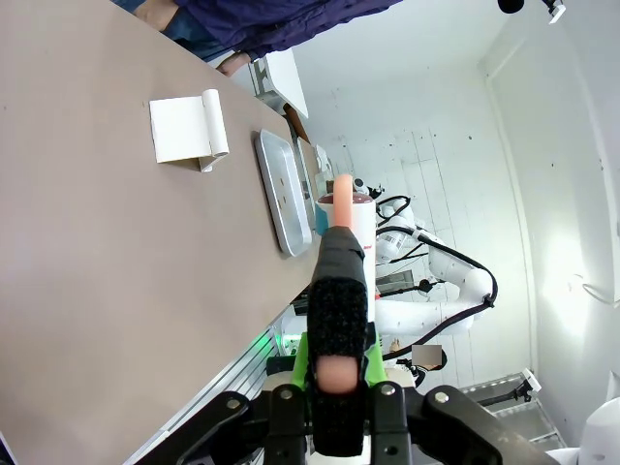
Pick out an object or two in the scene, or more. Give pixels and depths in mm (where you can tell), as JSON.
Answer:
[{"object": "silver metal tray", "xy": [279, 194]}, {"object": "beige-brown bench", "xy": [108, 272], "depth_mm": 348}, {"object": "white folded stand", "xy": [182, 129], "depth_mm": 496}]

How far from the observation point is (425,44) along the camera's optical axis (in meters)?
2.923

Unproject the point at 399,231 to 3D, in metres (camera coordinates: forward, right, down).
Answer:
(1.284, 0.331, -0.025)

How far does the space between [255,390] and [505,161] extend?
3622 mm

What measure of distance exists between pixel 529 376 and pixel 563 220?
8.112 feet

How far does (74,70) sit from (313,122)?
3798 millimetres

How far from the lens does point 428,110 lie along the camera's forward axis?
357.0 centimetres

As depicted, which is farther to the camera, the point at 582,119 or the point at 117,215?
the point at 582,119

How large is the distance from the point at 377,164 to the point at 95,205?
12.049ft

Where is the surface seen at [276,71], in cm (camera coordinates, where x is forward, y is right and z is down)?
(133.9, -14.1, -68.8)

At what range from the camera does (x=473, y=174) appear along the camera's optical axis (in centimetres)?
352.6

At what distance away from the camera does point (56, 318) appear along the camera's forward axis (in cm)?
26.5

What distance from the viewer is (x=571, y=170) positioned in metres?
2.138

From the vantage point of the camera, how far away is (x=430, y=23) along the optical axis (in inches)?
101.46

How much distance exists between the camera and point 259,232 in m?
0.814

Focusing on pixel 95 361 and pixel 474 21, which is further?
pixel 474 21

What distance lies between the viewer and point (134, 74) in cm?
44.4

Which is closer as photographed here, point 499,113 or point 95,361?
point 95,361
